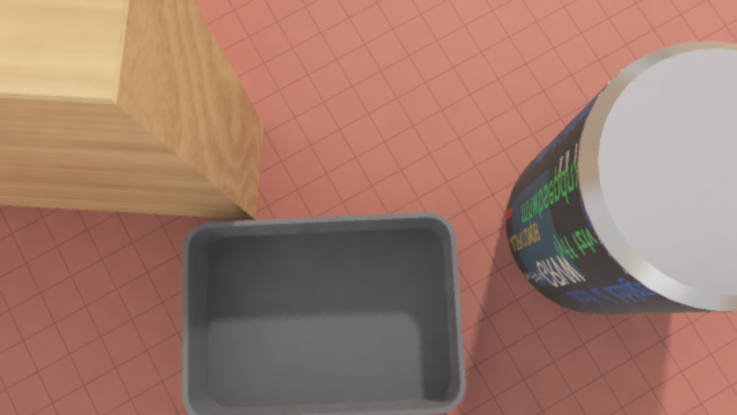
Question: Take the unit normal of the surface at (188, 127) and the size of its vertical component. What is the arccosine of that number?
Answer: 90°

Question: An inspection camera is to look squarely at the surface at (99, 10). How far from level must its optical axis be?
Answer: 90°

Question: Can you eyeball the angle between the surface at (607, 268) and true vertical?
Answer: 0°

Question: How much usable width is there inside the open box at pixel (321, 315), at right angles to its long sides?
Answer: 7 cm

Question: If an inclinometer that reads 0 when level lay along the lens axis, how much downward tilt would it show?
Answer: 80°

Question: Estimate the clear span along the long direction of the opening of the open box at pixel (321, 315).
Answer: 10 cm

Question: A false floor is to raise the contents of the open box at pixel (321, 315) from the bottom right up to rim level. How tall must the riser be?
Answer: 3 cm

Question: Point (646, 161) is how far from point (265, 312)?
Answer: 16 cm

